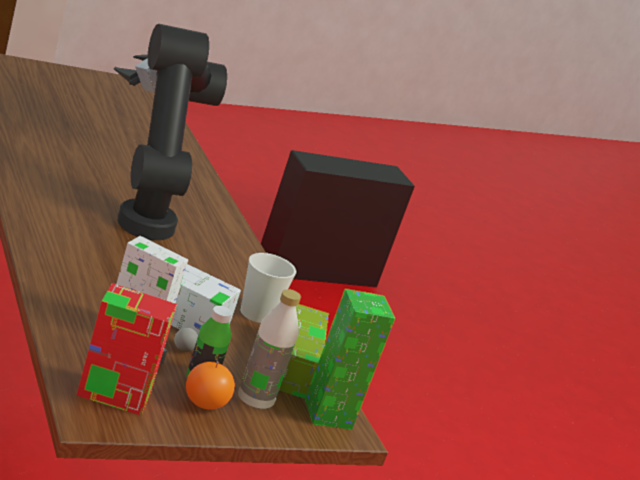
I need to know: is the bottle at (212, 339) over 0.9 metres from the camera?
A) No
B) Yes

B

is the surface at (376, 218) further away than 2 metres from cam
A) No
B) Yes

B

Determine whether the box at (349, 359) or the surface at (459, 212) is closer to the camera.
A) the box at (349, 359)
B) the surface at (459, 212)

A

